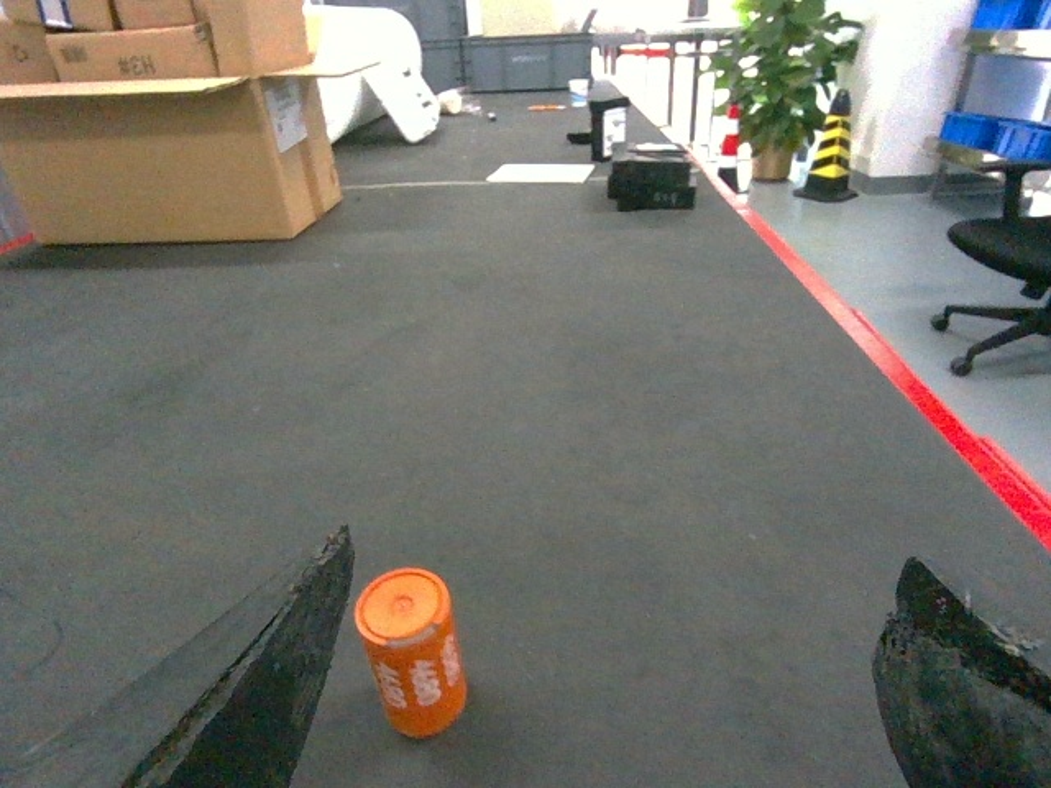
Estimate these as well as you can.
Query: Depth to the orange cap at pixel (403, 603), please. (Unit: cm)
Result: 32.2cm
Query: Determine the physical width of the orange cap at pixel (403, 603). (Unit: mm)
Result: 44mm
